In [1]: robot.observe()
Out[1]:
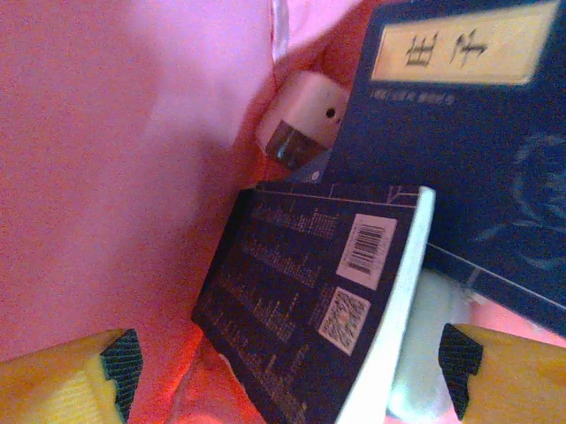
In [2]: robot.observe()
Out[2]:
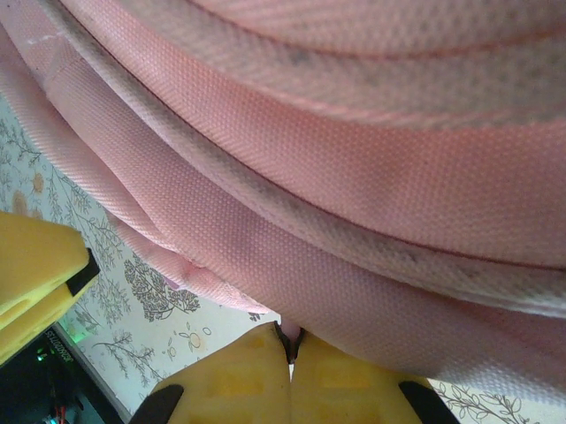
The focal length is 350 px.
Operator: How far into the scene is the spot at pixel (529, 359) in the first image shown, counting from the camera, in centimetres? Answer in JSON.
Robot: {"result_cm": 7.0}
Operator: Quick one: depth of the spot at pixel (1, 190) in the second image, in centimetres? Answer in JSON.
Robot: {"result_cm": 36.8}
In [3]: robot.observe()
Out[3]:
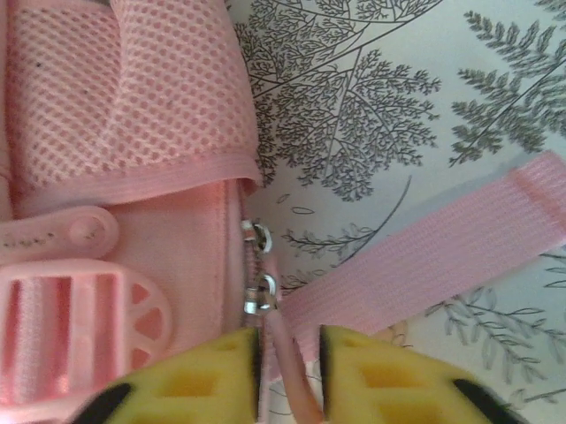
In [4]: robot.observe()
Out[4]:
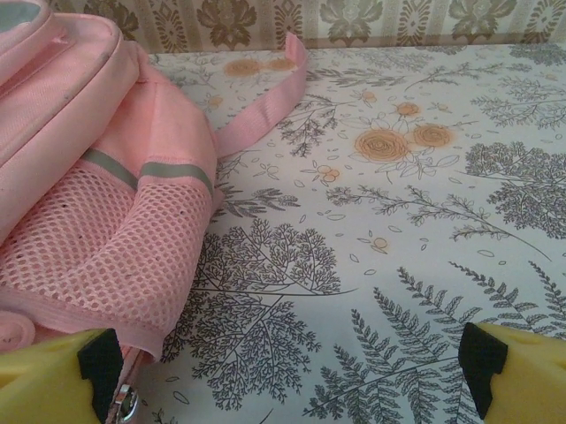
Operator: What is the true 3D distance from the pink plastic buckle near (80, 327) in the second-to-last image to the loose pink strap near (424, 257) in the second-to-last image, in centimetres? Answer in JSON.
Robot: {"result_cm": 10.3}
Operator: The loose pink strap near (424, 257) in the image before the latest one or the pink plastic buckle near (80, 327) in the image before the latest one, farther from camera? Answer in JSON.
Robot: {"result": "loose pink strap"}
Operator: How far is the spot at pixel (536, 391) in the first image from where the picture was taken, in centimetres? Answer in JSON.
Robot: {"result_cm": 6.0}
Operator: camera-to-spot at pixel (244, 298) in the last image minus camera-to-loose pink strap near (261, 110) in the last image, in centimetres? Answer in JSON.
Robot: {"result_cm": -9.2}
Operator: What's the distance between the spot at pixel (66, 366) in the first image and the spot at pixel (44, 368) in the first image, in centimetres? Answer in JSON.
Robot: {"result_cm": 0.4}
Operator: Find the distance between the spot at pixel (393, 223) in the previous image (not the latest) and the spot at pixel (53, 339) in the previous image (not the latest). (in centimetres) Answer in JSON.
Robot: {"result_cm": 10.4}
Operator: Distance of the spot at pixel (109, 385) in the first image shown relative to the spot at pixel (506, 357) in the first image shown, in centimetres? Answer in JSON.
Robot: {"result_cm": 8.7}
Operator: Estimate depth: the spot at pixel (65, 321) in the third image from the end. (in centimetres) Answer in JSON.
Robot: {"result_cm": 30.6}
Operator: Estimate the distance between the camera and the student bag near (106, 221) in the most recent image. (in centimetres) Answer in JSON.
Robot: {"result_cm": 15.6}
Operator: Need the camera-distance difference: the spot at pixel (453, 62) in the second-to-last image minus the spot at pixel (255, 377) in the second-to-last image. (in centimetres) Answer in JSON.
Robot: {"result_cm": 5.0}
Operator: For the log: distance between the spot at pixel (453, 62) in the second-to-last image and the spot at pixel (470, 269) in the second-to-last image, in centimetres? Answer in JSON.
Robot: {"result_cm": 7.2}
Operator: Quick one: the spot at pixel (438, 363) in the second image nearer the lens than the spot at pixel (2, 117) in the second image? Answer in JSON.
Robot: {"result": true}
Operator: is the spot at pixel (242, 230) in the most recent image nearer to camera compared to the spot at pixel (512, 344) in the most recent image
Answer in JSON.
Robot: {"result": false}
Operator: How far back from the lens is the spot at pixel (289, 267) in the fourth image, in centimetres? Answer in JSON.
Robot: {"result_cm": 19.7}
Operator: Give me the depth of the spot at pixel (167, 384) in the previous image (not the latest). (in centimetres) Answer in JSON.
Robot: {"result_cm": 6.3}
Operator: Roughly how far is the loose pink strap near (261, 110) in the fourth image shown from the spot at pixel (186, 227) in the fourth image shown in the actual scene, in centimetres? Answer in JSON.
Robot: {"result_cm": 15.2}
